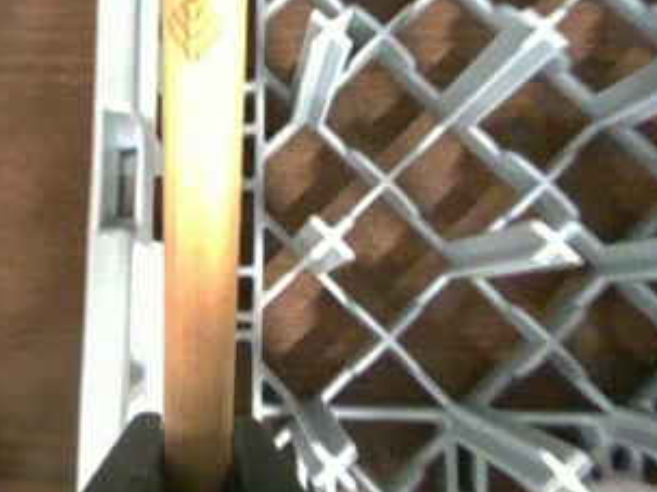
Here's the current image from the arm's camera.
- Say the depth of point (x=371, y=304).
- 0.257 m.
- Distance of point (x=133, y=269) from the lens?
- 0.168 m.
- Point (x=567, y=83): more than 0.2 m from the lens or not? Yes or no?
- Yes.
